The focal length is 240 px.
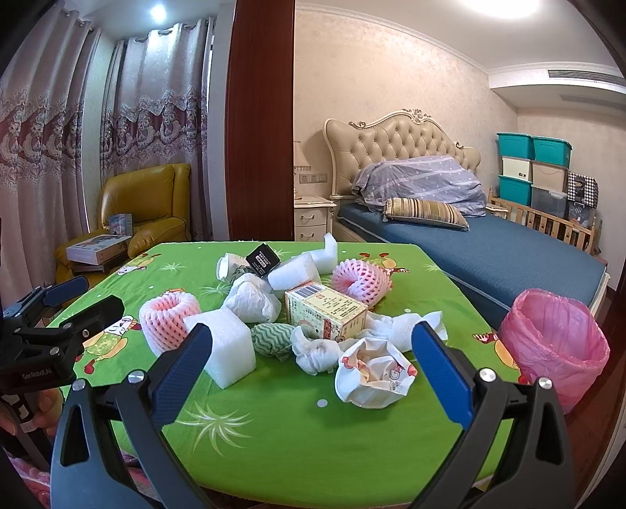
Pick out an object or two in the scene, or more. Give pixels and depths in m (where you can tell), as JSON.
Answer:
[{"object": "pink bag", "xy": [556, 345]}, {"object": "foam block", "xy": [225, 347], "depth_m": 0.203}, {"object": "bed", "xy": [489, 251], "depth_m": 0.954}, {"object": "crumpled paper wrapper", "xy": [374, 372], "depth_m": 0.206}, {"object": "brown wooden post", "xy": [260, 118], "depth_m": 0.804}]

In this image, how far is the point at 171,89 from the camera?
138.3 centimetres

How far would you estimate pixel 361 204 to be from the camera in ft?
6.371

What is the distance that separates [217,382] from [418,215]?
1.401m

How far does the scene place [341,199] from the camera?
2.101 metres

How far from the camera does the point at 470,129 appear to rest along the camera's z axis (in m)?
2.282

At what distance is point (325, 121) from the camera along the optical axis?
1936mm

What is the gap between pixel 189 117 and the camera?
1507mm

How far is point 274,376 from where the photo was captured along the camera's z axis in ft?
0.786

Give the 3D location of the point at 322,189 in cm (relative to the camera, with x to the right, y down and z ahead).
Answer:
(9.2, -62.5, 215.6)

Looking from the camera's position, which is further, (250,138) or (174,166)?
(174,166)

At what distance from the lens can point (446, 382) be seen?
73mm

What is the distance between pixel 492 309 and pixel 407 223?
821mm

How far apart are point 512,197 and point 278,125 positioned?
3.251 meters

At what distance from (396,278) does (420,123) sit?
2.347 metres

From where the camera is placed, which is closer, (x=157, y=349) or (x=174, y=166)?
(x=157, y=349)

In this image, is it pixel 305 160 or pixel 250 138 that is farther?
pixel 305 160

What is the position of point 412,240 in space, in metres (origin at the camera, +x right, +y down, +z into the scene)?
(0.512, -0.089, 1.166)
